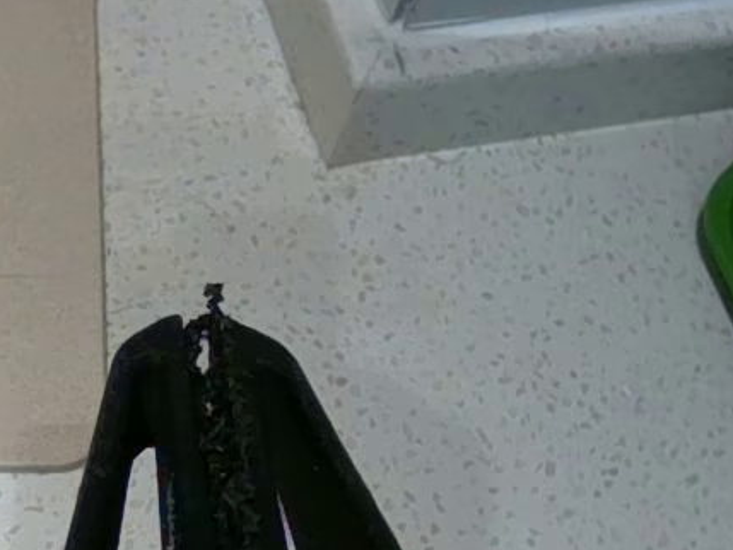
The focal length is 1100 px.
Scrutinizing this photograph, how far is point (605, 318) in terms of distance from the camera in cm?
37.8

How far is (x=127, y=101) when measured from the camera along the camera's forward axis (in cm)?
36.9

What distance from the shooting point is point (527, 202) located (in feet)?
1.289

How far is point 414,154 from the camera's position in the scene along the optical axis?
0.389m

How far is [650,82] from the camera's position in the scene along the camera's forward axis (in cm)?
40.2

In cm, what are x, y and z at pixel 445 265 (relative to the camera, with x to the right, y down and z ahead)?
(2.2, -0.2, 37.1)

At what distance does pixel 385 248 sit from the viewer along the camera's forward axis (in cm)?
36.8

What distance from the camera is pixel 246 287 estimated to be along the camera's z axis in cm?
34.7

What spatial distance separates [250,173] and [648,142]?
141mm

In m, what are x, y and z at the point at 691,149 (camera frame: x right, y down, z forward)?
(0.106, -0.041, 0.421)

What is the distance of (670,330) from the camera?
1.253ft

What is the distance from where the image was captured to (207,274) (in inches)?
13.54

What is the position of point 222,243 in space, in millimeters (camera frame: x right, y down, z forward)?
(-46, -10, 351)

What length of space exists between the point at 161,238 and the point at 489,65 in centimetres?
11.3
